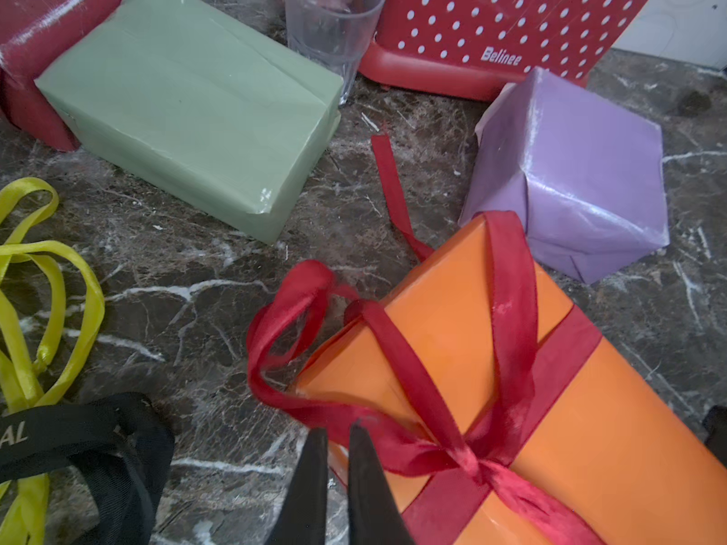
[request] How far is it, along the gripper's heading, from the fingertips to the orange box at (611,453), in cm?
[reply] 2.4 centimeters
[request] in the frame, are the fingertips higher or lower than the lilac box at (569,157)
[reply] Lower
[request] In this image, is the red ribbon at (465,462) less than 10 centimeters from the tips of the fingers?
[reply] Yes
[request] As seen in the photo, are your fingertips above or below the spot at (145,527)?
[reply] Above
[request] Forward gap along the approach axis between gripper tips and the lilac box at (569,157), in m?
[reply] 0.192 meters
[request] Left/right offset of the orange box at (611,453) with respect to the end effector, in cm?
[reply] Right 12.1 centimeters
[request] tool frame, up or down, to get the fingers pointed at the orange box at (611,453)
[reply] Down
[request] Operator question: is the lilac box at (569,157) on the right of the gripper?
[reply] Yes
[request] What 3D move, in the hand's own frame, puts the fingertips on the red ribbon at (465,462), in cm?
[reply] Right 4.8 centimeters, down 2.2 centimeters, forward 0.9 centimeters
